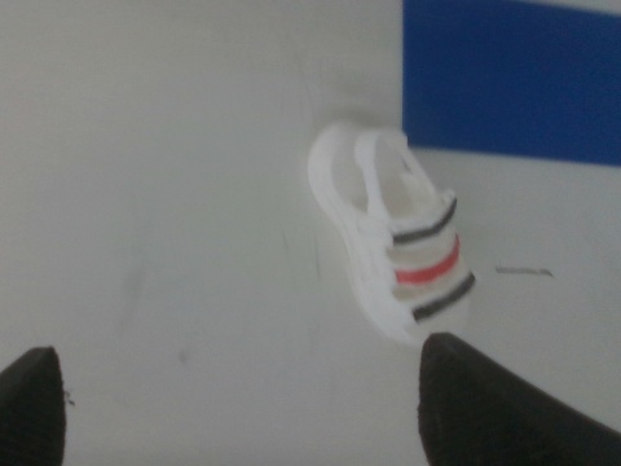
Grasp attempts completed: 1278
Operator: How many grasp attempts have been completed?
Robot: A total of 1278 grasp attempts have been completed.
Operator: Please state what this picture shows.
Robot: The picture shows a small white shoe with dark and red stripes resting on a pale surface, near a blue rectangular area.
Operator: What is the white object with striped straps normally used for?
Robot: It is normally worn on a foot to protect it.
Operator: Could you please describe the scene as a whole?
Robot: A white sandal-like shoe with two dark stripes and one red stripe lies on a pale, slightly marked surface. A plain blue rectangular area is visible at the upper right, and two dark gripper fingers appear at the lower edge. The image is somewhat blurry.
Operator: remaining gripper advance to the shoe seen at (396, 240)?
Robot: About 0.164 metres
